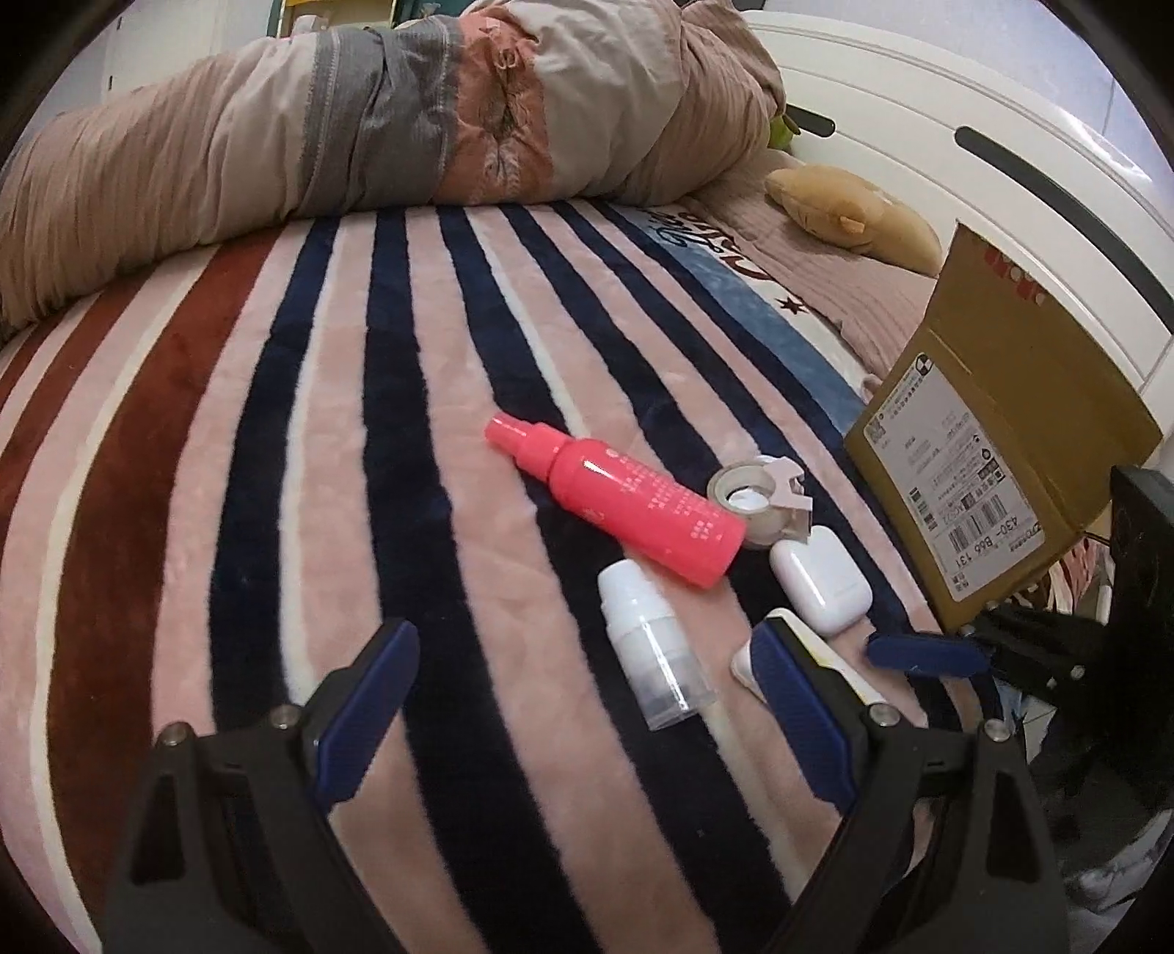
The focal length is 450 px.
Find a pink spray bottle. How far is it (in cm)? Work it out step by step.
Pixel: (624, 499)
Edge pixels: (591, 524), (631, 458)
Size in the image = sqrt((631 - 591)^2 + (524 - 458)^2) = 77 px
True size: about 3.1 cm
Depth = focal length * true size / size in the image = 450 * 3.1 / 77 = 18.1 cm
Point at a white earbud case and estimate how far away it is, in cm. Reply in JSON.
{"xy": [817, 583], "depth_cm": 17.6}
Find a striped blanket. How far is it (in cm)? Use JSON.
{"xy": [367, 441], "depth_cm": 18.9}
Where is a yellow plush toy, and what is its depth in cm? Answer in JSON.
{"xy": [850, 210], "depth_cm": 36.6}
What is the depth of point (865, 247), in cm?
39.7
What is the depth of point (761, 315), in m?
0.377
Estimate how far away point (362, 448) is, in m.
0.185
